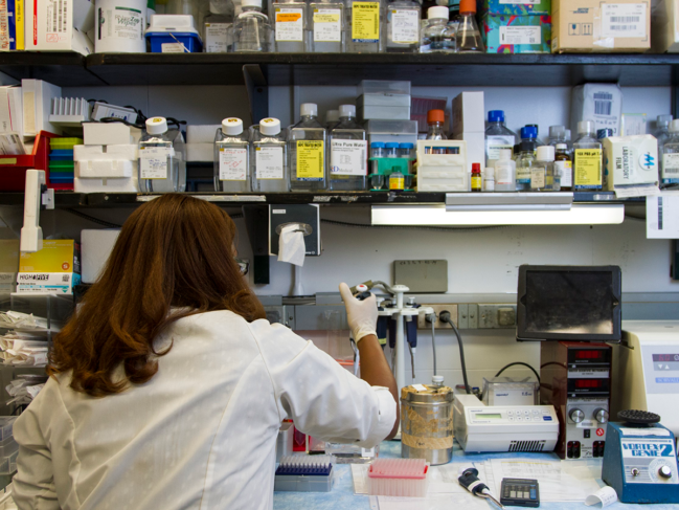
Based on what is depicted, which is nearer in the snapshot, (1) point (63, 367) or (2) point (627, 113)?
(1) point (63, 367)

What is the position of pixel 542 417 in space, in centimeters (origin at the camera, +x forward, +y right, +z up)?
(152, 58, -47)

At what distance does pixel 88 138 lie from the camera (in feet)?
5.10

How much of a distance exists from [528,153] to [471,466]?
3.13 feet

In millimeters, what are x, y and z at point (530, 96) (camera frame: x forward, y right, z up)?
(1852, 671, 553)

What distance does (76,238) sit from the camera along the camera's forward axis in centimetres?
183

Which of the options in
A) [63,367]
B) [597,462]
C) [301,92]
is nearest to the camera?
[63,367]

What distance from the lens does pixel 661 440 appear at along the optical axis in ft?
4.28

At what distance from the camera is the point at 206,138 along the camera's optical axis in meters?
1.68

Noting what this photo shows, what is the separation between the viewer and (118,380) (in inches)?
33.4

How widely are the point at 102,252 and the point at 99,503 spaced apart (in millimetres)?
988

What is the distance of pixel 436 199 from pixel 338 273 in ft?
1.61

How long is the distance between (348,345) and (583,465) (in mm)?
756

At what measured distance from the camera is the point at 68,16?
152cm

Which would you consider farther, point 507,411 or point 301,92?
point 301,92

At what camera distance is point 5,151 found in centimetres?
156

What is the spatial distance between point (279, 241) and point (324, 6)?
69 centimetres

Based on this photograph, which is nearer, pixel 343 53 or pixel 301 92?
pixel 343 53

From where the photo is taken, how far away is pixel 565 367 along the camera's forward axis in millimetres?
1506

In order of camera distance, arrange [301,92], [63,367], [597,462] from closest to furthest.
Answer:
[63,367], [597,462], [301,92]

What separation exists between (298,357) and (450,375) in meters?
1.07

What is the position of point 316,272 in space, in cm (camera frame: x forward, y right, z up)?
(186, -8, -6)

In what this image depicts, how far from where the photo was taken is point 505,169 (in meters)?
1.56
